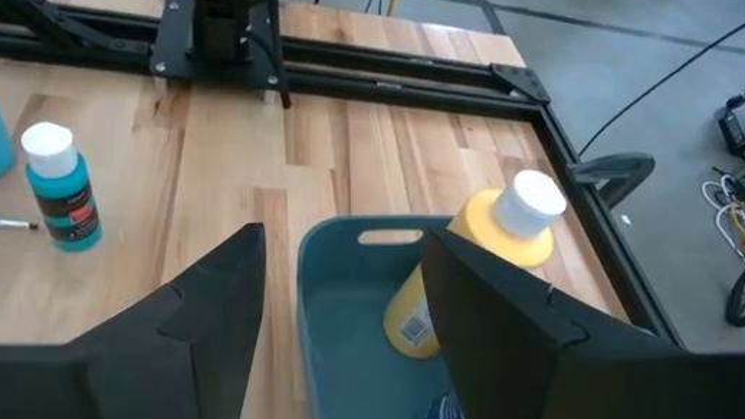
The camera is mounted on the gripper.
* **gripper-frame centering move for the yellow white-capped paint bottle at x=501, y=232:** 85 mm right and 43 mm down
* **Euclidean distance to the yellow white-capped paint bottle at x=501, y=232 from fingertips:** 150 mm
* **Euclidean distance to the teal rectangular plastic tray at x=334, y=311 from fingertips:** 239 mm
